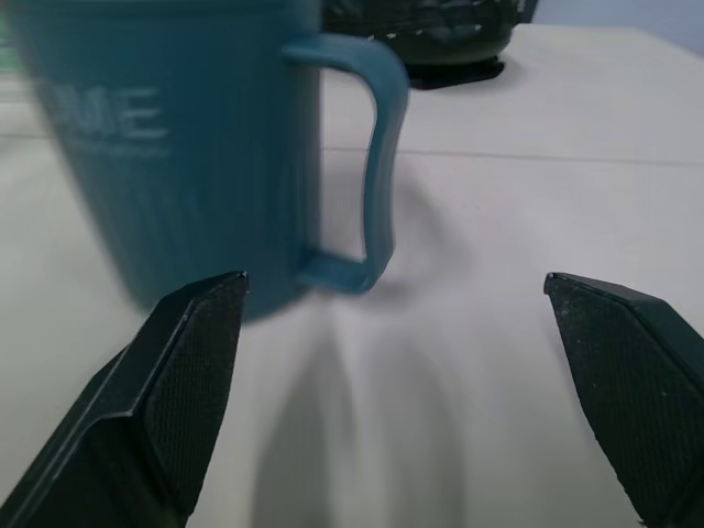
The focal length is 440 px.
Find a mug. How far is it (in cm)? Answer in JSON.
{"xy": [179, 103], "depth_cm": 9.9}
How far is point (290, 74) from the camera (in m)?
0.112
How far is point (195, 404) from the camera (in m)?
0.070
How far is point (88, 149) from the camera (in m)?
0.109
